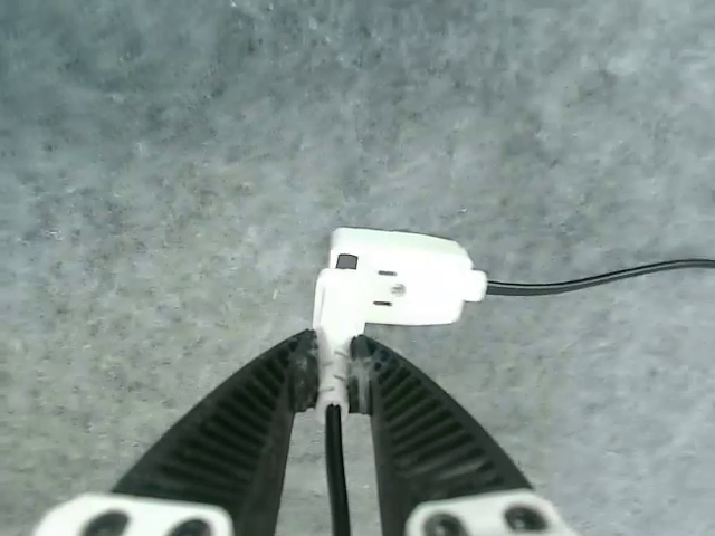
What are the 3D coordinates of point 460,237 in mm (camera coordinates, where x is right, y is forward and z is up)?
(34, 189, 12)

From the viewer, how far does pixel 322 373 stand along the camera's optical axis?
12.8 cm

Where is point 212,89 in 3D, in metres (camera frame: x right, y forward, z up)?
(-0.050, 0.162, 0.057)

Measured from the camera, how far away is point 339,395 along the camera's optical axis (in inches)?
4.86

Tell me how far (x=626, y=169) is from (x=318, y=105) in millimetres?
110

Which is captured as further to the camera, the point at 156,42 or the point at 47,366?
the point at 47,366

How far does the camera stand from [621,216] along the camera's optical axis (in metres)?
0.188

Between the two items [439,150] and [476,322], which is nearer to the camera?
[439,150]

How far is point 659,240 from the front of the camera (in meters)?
0.193

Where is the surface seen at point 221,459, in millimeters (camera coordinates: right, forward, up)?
(-25, 87, -33)

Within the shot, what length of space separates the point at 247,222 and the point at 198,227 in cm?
1.8

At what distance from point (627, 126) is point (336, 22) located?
103mm

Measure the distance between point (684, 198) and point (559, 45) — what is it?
0.076 meters

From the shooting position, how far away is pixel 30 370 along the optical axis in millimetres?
208

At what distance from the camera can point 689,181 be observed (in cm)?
18.3

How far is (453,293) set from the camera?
0.178m

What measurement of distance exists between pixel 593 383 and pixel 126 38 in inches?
8.77

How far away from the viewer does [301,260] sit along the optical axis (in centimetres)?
19.1

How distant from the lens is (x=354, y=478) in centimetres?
24.1

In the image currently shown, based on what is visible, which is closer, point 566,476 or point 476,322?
point 476,322

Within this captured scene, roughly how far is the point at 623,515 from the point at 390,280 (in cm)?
20.1

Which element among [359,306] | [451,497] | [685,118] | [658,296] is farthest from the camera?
[658,296]

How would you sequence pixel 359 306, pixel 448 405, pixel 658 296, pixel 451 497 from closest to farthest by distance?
pixel 451 497 < pixel 448 405 < pixel 359 306 < pixel 658 296
